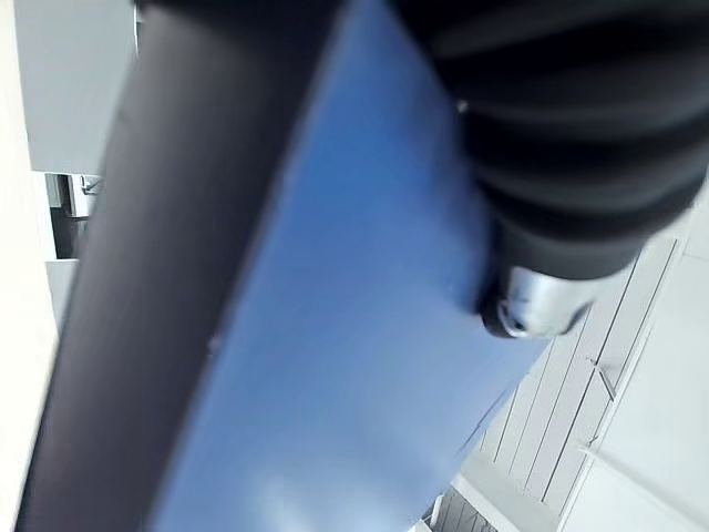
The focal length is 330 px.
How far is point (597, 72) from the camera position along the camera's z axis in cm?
3.5

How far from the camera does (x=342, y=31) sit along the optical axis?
0.039m

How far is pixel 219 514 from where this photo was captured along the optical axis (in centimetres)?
6.8

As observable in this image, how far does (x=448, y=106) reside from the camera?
4.8cm

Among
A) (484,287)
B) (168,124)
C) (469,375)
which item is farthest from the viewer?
(469,375)

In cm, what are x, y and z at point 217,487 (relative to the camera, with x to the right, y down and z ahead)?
(-2.7, 3.9, 6.2)

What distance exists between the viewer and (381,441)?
0.292 feet

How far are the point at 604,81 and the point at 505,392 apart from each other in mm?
116

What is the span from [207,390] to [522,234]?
0.178ft

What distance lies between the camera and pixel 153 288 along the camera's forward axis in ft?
0.165

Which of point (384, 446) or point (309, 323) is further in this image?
point (384, 446)

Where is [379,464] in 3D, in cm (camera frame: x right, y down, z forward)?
(0.5, 5.4, 9.5)

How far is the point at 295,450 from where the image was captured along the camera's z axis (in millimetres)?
70

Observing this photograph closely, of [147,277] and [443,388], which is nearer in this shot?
[147,277]

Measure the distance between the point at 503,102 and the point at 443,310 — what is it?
4.6 centimetres

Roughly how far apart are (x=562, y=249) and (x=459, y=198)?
1.8 cm

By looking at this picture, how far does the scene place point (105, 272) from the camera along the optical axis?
0.170 ft

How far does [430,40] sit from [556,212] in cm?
2.9

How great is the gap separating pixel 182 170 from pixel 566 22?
4.9 cm

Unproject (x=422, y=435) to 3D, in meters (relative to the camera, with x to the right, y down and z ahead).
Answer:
(0.018, 0.048, 0.102)

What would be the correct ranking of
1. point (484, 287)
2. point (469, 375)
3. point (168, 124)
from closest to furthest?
point (168, 124) < point (484, 287) < point (469, 375)

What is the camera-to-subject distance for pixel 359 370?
6.9 centimetres
